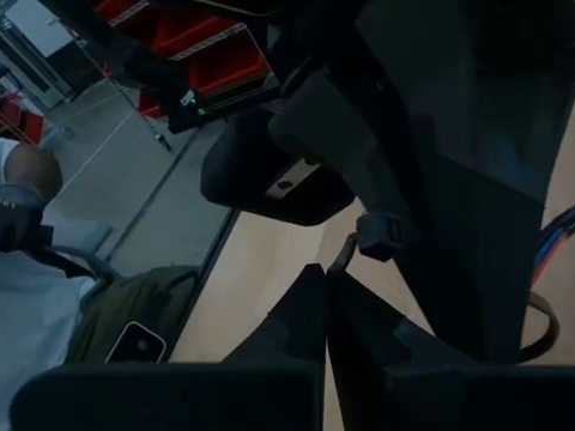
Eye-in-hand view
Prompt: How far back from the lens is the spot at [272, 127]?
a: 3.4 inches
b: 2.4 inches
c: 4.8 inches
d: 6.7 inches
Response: c

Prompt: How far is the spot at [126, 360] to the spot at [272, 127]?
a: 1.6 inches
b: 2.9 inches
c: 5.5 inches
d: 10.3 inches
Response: d

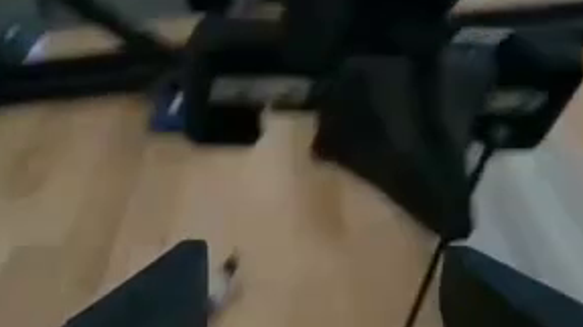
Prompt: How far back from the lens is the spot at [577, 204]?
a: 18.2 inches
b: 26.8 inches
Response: a

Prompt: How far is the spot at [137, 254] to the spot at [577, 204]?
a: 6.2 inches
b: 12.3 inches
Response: b

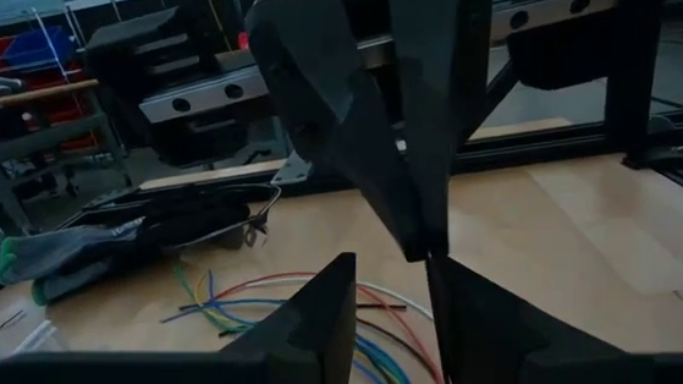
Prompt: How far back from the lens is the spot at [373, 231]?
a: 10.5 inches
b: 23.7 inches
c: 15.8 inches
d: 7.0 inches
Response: c

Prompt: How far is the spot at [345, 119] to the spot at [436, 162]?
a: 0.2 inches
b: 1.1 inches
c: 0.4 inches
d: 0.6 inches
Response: b

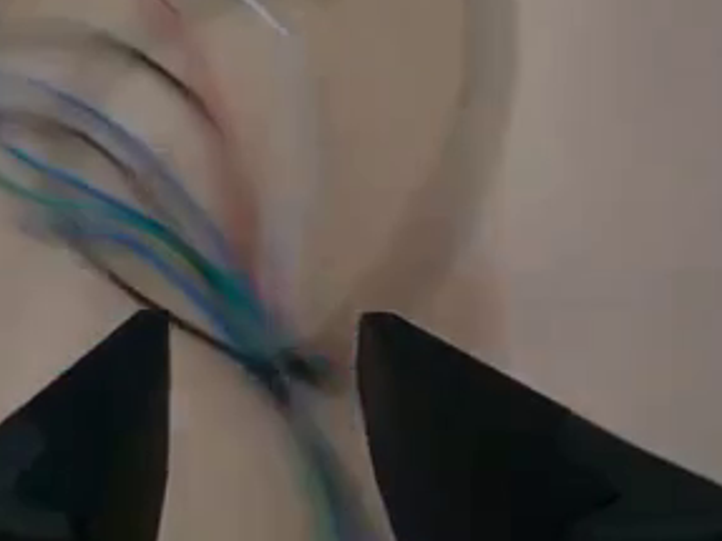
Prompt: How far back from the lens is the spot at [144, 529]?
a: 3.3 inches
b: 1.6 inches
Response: a

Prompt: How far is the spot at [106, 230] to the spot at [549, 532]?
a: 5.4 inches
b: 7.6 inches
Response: b

